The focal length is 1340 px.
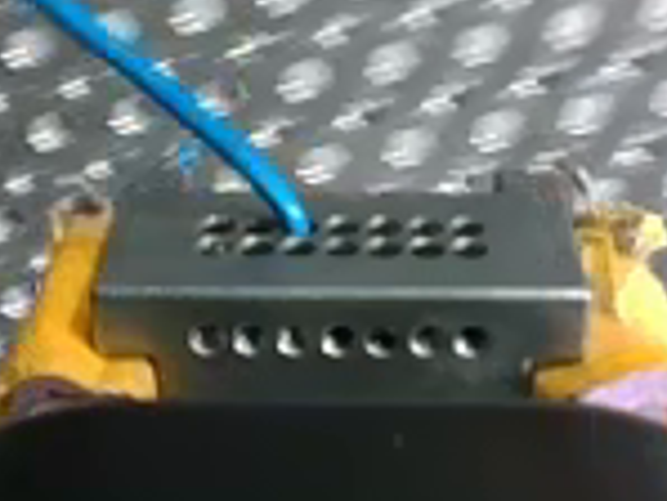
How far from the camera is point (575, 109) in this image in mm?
314

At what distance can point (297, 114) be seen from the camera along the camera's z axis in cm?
30.7

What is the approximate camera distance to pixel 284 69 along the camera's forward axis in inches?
11.92

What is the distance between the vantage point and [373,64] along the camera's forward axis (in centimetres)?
30.5

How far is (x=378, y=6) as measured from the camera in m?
0.299

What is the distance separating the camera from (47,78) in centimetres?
30.7

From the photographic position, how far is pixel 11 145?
0.314 m

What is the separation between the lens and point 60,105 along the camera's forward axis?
30.9 cm
